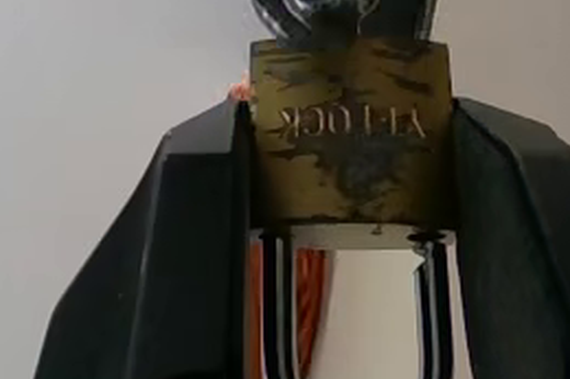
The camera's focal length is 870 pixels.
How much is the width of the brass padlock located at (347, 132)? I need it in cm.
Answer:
2.1
